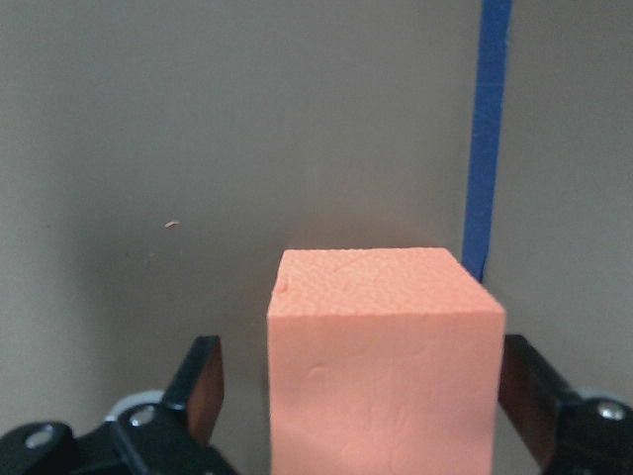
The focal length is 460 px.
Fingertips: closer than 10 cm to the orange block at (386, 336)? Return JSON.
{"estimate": true}
